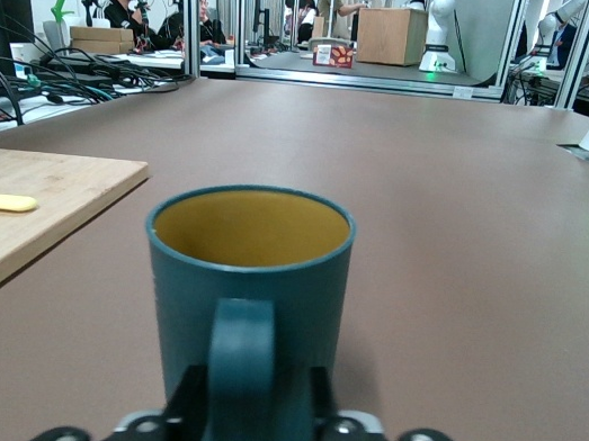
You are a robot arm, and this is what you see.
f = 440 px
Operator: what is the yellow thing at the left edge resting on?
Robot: it's resting on a light wooden board.
Operator: Of the two, the surface at [48, 186] and the cup at pixel [250, 276], which is closest to the camera?
Robot: the cup at pixel [250, 276]
Operator: Which sits in front relative to the camera, the surface at [212, 110] or the surface at [285, 311]?
Robot: the surface at [285, 311]
Operator: Find the depth of the surface at [17, 415].
Robot: 18.7 cm
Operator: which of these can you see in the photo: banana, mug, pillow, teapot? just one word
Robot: mug
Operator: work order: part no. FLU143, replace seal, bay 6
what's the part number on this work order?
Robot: it's FLU143
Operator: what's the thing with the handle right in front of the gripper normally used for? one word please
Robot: drinking
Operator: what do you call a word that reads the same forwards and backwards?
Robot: it's called a palindrome.
